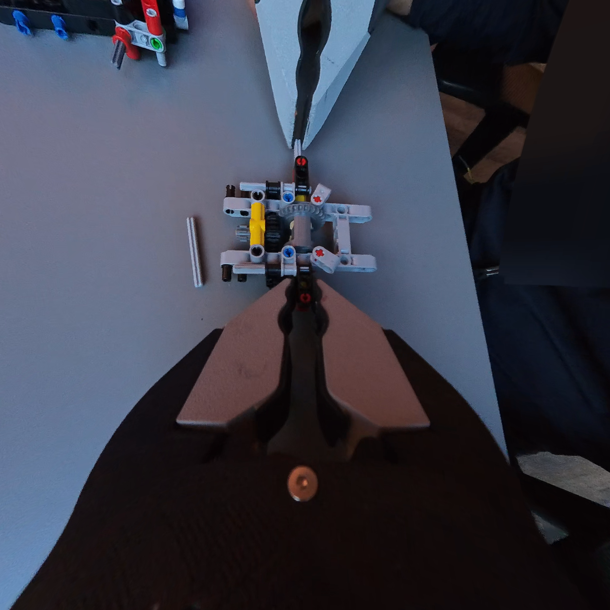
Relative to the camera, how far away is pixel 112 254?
0.128 metres

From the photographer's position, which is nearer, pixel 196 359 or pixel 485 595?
pixel 485 595

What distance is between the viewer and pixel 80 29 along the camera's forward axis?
146mm

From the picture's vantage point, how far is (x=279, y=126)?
0.179 metres

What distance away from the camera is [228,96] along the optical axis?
17.1cm

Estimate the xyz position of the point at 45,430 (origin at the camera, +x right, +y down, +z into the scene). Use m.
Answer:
(-0.107, 0.052, 0.105)

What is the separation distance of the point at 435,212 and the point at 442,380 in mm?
179

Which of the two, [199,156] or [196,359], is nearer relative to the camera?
[196,359]

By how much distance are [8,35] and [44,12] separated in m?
0.023

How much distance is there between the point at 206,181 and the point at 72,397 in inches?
5.04

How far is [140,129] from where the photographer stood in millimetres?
147

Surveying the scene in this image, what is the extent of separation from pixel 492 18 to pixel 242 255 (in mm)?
362

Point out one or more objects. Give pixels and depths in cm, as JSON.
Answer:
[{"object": "black connector", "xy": [303, 295], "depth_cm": 12.9}, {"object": "loose grey axle", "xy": [194, 252], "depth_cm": 13.8}, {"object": "grey table", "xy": [99, 165], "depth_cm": 13.5}, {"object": "small grey beam assembly", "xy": [343, 231], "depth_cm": 14.6}]

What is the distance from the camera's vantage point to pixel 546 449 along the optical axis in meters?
0.285

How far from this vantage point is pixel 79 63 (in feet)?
0.471

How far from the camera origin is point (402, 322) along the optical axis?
6.86 inches

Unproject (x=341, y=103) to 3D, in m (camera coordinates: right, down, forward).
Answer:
(0.029, -0.160, 0.203)
